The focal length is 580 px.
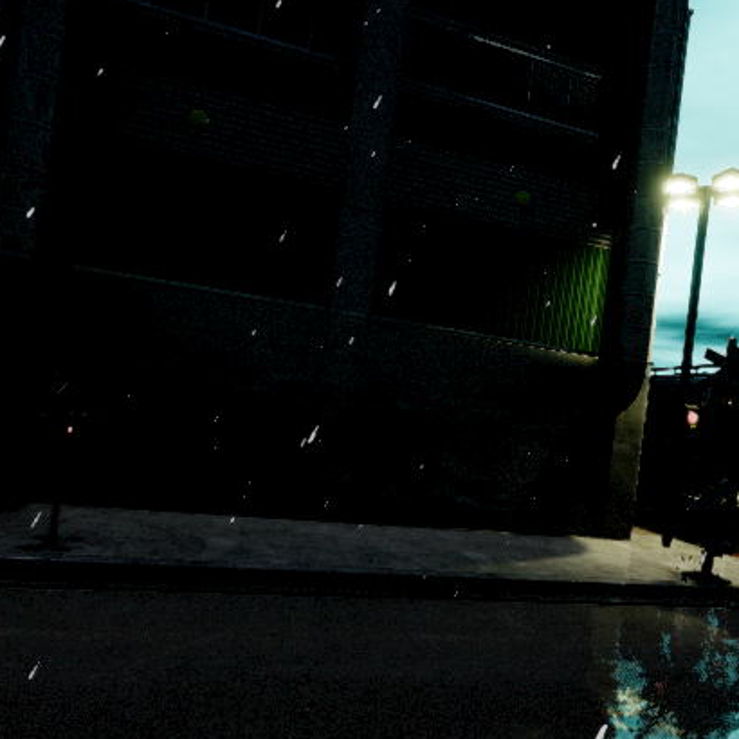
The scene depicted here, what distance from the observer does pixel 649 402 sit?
59.5 feet

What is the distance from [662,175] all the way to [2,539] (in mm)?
15855

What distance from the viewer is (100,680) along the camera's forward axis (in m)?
5.80

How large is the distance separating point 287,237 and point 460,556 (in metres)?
8.22

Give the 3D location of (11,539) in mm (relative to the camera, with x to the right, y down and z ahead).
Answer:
(-5587, 2753, 9581)

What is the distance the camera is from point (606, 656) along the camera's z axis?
24.2 feet

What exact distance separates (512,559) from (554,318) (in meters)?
6.75

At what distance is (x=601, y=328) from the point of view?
15.4m

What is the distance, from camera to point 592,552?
42.6 ft

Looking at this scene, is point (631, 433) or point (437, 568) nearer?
point (437, 568)

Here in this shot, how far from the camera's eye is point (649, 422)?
58.9 ft

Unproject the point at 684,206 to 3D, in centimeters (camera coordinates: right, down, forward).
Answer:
(922, -469, 1629)

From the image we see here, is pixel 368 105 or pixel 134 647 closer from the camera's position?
pixel 134 647

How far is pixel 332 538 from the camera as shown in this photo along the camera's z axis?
1188cm

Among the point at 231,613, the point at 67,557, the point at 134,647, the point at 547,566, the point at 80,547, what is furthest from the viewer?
the point at 547,566

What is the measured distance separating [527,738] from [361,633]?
2.82m

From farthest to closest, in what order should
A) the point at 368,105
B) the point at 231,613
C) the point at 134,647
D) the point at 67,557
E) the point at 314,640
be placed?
the point at 368,105
the point at 67,557
the point at 231,613
the point at 314,640
the point at 134,647

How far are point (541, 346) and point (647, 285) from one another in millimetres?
2994

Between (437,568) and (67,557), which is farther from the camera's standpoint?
(437,568)

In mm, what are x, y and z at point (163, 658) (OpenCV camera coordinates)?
(-2221, 3199, 6366)

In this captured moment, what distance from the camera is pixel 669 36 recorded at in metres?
14.5

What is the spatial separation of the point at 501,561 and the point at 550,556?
1638 mm

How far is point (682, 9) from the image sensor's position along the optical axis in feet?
47.7
